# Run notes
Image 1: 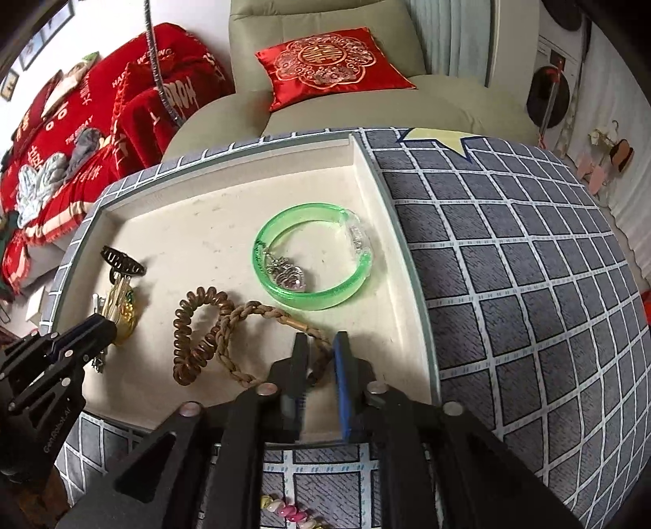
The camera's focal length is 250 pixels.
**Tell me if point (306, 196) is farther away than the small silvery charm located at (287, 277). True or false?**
True

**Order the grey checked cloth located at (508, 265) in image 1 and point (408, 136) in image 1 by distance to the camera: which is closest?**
The grey checked cloth located at (508, 265) in image 1

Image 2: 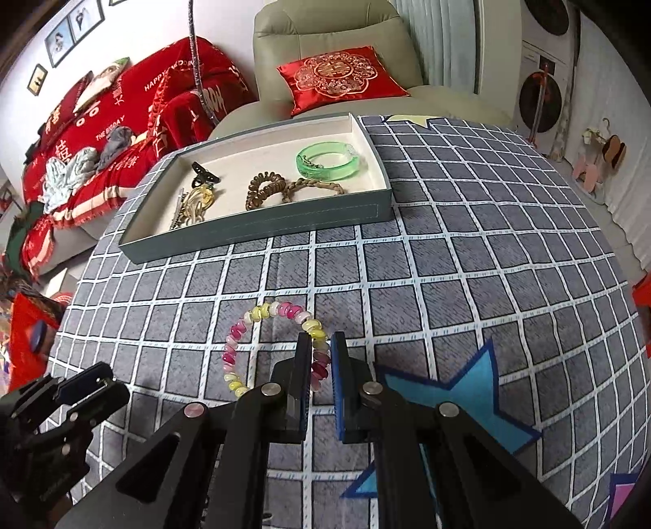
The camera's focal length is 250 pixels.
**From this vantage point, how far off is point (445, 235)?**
0.195m

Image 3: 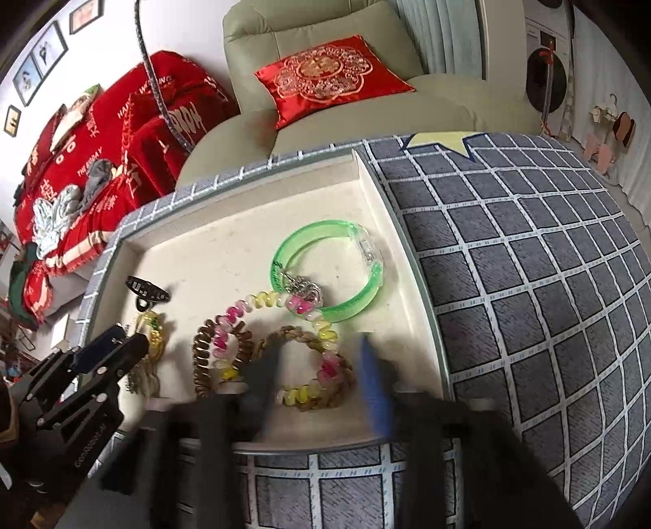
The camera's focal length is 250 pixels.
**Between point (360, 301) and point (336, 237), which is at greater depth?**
Point (336, 237)

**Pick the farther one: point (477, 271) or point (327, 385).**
Point (477, 271)

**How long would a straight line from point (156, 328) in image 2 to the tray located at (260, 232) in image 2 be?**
0.129m

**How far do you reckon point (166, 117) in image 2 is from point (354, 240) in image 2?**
0.890m

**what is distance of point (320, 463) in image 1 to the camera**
0.102m

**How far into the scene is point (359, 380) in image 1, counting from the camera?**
0.082m

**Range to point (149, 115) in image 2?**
0.991m

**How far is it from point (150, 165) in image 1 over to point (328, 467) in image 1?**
0.857m

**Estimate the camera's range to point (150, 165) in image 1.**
0.598m

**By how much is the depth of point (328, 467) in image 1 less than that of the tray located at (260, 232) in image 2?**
0.115m

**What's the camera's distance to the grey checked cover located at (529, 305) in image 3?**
0.121m

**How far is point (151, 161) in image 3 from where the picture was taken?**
0.586m

